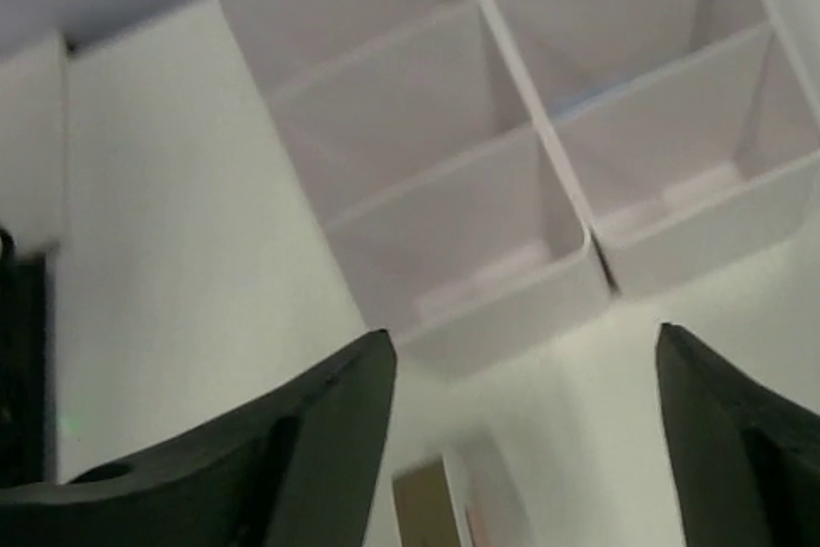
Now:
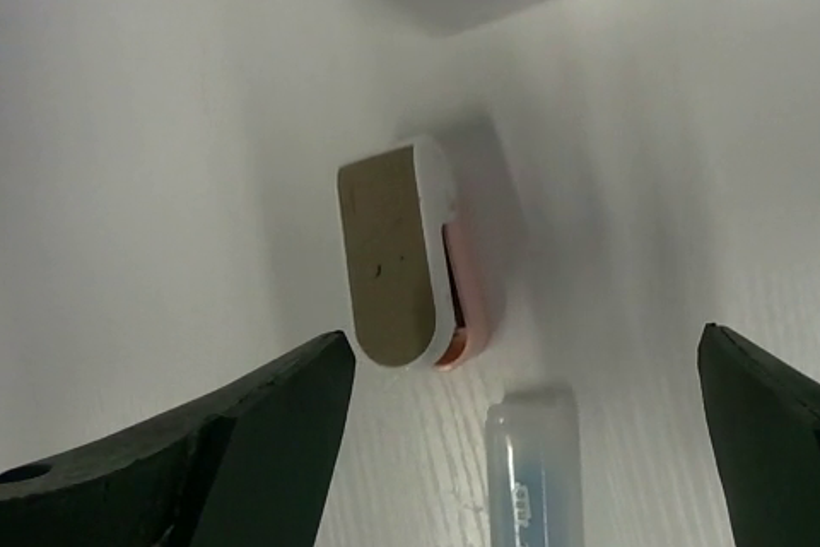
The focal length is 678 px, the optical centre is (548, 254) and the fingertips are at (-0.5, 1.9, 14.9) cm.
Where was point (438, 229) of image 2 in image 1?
[463, 513]
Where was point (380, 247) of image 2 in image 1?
[425, 530]
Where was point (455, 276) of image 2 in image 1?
[476, 546]
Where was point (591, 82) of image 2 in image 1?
[553, 403]
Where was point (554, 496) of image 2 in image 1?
out of view
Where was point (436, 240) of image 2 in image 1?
[462, 520]
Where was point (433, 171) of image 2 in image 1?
[456, 471]
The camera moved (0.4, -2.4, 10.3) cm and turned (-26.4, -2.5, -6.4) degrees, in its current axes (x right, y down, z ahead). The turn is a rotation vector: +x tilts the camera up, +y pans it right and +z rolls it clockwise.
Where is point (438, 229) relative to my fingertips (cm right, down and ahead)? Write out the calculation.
In image 1: (463, 513)
Lens distortion: small
Without the rotation = (463, 513) rotated by (26.4, 2.5, 6.4) degrees = (488, 180)
Parallax in x = 488 − 438 = 50 px
Pixels from centre = 488 − 548 = -60 px
Depth = (focal length × move right − pixels from centre × move ahead) / parallax = (678 × 0.4 − (-60) × 10.3) / 50 = (271.2 − (-618)) / 50 = 889.2 / 50 = 17.8 cm
Right of the camera = (x − centre x) × depth / focal length = (438 − 548) × 17.8 / 678 = -2.9 cm
Down from the camera = (y − centre y) × depth / focal length = (229 − 254) × 17.8 / 678 = -0.7 cm
From the fingertips = (right, down, depth) − fingertips = (-2.9, -0.7, 17.8) − (-0.5, 1.9, 14.9) = (-2.4, -2.6, 2.9) cm
Would the fingertips close on that exact spot? no
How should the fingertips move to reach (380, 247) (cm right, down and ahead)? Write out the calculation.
In image 1: (425, 530)
Lens distortion: small
Without the rotation = (425, 530) rotated by (26.4, 2.5, 6.4) degrees = (452, 191)
Parallax in x = 452 − 380 = 72 px
Pixels from centre = 452 − 548 = -96 px
Depth = (focal length × move right − pixels from centre × move ahead) / parallax = (678 × 0.4 − (-96) × 10.3) / 72 = (271.2 − (-988.8)) / 72 = 1260 / 72 = 17.5 cm
Right of the camera = (x − centre x) × depth / focal length = (380 − 548) × 17.5 / 678 = -4.3 cm
Down from the camera = (y − centre y) × depth / focal length = (247 − 254) × 17.5 / 678 = -0.2 cm
From the fingertips = (right, down, depth) − fingertips = (-4.3, -0.2, 17.5) − (-0.5, 1.9, 14.9) = (-3.8, -2.1, 2.6) cm
Would the fingertips close on that exact spot? no
